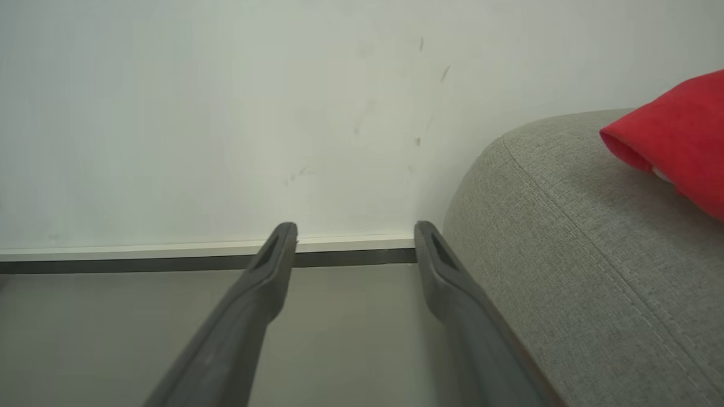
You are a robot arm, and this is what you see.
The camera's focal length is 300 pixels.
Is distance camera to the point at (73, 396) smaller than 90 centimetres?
Yes.
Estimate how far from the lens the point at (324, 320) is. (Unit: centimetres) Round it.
~47 centimetres.
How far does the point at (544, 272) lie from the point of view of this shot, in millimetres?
~169 millimetres.
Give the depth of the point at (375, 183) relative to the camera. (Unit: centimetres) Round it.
~46 centimetres.
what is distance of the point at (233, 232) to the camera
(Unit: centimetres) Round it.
~51 centimetres.
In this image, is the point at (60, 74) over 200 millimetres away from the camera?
Yes.
